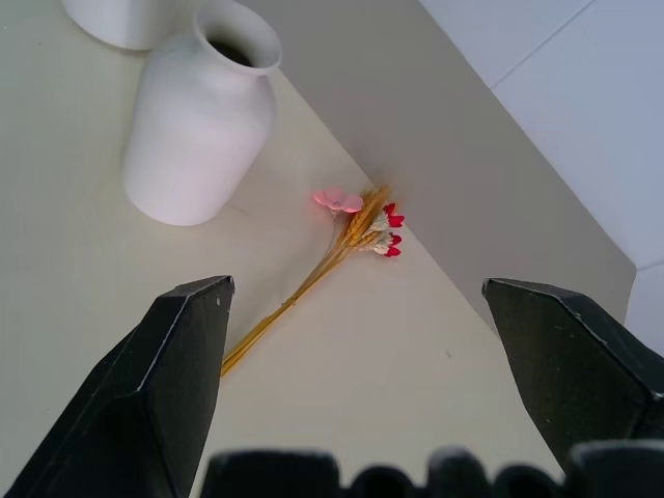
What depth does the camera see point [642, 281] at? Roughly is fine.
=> about 27in
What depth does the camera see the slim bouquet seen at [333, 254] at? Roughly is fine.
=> about 15in
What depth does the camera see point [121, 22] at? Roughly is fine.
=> about 12in
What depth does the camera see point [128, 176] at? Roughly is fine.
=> about 10in
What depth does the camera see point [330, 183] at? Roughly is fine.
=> about 17in
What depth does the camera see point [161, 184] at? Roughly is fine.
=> about 10in
